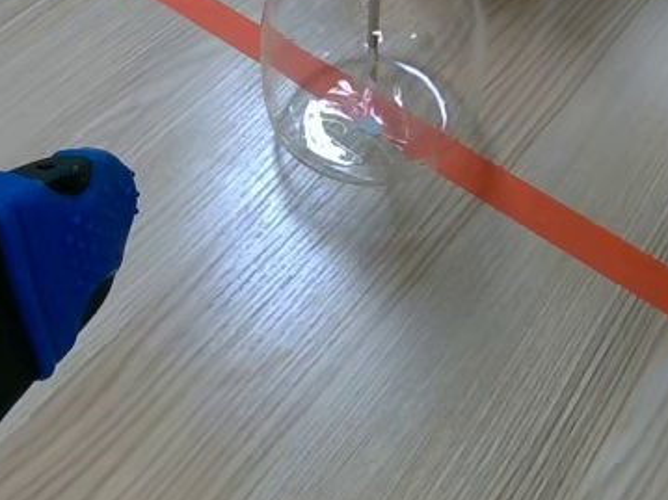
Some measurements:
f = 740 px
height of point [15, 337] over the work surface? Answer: approx. 18.6 centimeters
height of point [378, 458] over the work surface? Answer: approx. 0.0 centimeters
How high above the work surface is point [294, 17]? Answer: approx. 7.5 centimeters
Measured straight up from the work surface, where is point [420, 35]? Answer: approx. 7.3 centimeters
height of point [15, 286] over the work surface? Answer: approx. 19.1 centimeters
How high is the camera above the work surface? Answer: approx. 27.1 centimeters
